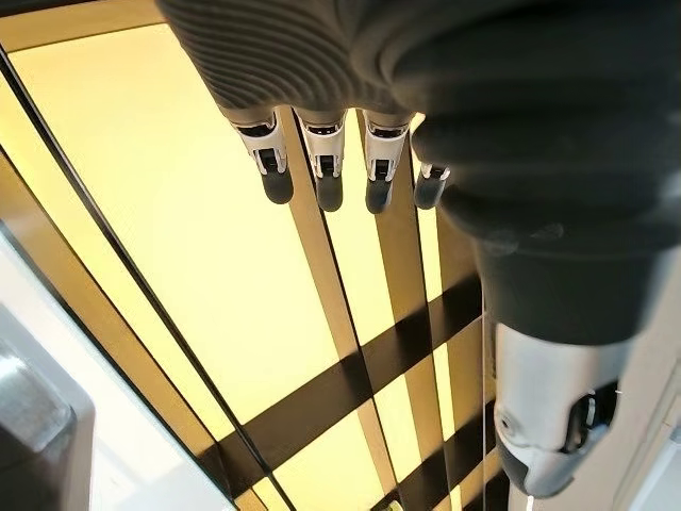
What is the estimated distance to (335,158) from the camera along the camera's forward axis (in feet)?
0.505

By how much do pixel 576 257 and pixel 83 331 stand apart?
0.432 meters

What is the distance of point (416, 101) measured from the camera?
6.6 centimetres

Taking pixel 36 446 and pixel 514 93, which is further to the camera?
pixel 36 446

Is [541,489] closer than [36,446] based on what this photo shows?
Yes

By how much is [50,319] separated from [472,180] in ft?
1.297

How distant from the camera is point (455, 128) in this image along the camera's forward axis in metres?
0.063

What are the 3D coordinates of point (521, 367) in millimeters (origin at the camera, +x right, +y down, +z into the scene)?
(47, 25, 90)

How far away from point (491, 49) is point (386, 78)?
2.1 centimetres

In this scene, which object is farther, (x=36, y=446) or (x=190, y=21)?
(x=36, y=446)

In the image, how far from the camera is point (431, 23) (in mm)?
52

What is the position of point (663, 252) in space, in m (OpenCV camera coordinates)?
(0.058, -0.004, 0.061)

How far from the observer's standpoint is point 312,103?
83 millimetres

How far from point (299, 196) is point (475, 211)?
0.589 meters

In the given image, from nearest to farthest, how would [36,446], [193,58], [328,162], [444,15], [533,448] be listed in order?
[444,15]
[193,58]
[533,448]
[328,162]
[36,446]

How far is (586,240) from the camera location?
2.48 inches

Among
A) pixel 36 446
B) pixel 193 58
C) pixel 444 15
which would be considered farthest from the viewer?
pixel 36 446

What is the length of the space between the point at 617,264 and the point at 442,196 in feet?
0.122

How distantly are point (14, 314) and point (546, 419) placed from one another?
1.218ft

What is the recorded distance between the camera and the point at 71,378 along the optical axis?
0.997 ft

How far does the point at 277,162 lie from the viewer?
14.0 cm

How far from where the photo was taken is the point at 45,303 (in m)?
0.312

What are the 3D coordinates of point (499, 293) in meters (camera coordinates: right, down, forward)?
(0.036, 0.005, 0.080)
